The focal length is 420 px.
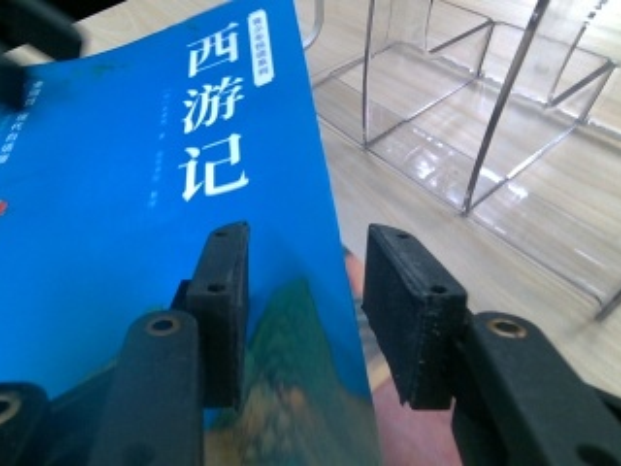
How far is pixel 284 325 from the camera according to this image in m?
0.12

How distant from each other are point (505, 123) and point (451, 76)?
63mm

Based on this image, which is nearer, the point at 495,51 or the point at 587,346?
the point at 587,346

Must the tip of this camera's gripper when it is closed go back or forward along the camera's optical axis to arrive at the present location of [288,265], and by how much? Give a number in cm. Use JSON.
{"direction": "forward", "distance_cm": 2.4}

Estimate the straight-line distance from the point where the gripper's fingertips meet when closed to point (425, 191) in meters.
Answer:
0.17

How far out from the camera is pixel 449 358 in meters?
0.07

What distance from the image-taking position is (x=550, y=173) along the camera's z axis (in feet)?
0.87

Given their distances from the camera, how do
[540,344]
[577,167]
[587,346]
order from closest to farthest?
[540,344]
[587,346]
[577,167]

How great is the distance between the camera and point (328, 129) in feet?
1.00

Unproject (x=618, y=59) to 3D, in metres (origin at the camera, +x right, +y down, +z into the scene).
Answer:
(0.225, -0.128, 0.331)

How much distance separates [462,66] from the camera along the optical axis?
338mm

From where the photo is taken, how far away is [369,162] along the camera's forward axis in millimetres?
282

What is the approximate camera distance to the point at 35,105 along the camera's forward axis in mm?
211

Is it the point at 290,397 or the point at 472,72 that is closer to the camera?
the point at 290,397

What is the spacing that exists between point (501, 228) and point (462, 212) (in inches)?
0.86

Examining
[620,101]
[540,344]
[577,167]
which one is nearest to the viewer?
[540,344]

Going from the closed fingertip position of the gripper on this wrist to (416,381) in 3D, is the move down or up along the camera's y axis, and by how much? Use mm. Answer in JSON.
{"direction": "down", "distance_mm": 20}

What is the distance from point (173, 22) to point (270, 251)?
1.269 feet

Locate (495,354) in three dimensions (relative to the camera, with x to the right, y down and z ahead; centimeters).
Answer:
(2.6, 1.7, 6.2)

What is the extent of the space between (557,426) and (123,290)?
0.434 ft

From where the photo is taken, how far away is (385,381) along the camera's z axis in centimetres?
14.2

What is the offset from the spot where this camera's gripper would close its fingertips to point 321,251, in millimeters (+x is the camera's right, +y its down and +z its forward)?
(5, 0, 25)

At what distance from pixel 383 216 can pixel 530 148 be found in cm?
10.9

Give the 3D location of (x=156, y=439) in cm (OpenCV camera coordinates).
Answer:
(-1.6, 2.2, 4.2)

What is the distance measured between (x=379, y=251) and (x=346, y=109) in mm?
244

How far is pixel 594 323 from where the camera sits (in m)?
0.21

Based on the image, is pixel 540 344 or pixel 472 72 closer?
pixel 540 344
